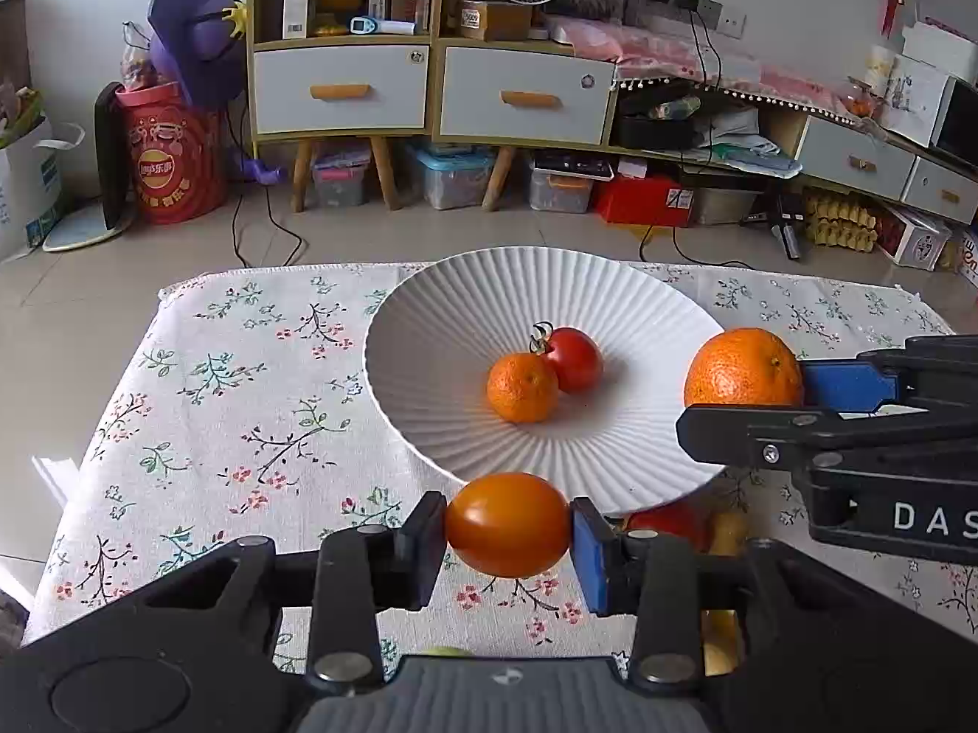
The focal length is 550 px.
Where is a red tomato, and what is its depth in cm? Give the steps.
Pixel: (572, 360)
Edge pixels: (560, 328), (588, 390)
Apparent size = sqrt((588 - 560)^2 + (390 - 328)^2) = 68 px
Actual size ≈ 3.8 cm
Distance from the camera = focal length * actual size / apparent size = 550 * 3.8 / 68 = 30.7 cm
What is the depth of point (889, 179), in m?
1.260
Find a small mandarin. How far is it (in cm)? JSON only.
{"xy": [521, 388], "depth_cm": 27.9}
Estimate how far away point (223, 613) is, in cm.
6.8
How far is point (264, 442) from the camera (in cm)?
27.6
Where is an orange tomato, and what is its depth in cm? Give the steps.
Pixel: (507, 523)
Edge pixels: (505, 472), (510, 578)
Apparent size = sqrt((510 - 505)^2 + (578 - 472)^2) = 106 px
Actual size ≈ 3.0 cm
Distance from the camera = focal length * actual size / apparent size = 550 * 3.0 / 106 = 15.6 cm
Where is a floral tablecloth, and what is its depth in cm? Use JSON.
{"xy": [227, 408], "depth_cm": 29.0}
